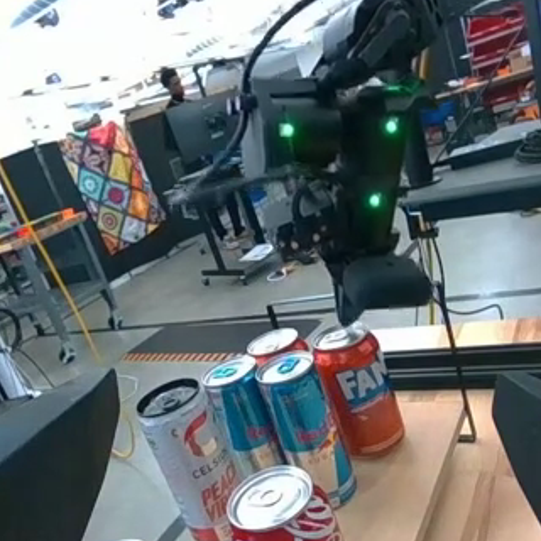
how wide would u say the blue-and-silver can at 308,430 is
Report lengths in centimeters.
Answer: 4.9cm
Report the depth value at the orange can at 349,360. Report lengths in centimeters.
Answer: 49.8cm
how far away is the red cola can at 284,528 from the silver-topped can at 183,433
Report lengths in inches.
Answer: 5.3in
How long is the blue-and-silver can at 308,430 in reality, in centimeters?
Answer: 14.0cm
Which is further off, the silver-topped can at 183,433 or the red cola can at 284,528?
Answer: the silver-topped can
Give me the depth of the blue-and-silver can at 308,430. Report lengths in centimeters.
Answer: 45.6cm
